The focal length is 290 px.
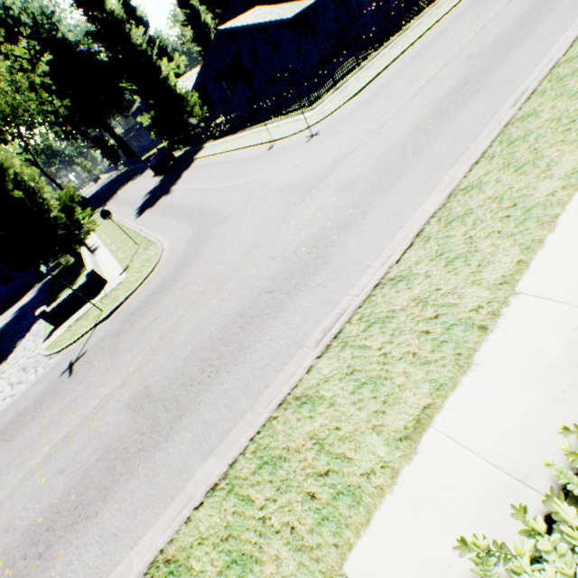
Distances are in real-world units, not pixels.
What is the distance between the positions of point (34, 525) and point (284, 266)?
23.8 ft

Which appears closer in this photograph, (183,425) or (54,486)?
(183,425)

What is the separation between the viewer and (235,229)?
10664mm

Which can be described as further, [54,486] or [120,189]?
[120,189]

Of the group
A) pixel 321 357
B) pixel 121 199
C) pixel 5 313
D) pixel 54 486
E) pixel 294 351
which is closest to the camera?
pixel 321 357

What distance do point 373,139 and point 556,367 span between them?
9.29m

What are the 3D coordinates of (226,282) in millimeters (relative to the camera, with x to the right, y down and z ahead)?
(-1814, -196, 8352)

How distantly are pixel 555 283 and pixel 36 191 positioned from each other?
26072mm

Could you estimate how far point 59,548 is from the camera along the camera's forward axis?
16.2 feet

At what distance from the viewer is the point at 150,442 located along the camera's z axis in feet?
18.3

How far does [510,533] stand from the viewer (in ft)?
8.50

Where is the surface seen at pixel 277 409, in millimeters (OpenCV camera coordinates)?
(-179, 1913, 4586)

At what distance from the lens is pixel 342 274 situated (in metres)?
6.20

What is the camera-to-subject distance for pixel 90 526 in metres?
4.94

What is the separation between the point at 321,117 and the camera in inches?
592

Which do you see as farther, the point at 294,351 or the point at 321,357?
the point at 294,351

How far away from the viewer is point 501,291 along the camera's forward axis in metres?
4.13

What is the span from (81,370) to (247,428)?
7.12 metres

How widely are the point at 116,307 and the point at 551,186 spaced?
1284 cm

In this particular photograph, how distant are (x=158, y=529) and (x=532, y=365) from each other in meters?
5.58

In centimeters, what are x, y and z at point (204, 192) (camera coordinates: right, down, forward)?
(-488, -555, 1669)

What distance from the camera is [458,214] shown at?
558 centimetres

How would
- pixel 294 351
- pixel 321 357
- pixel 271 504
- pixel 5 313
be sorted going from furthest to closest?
pixel 5 313
pixel 294 351
pixel 321 357
pixel 271 504
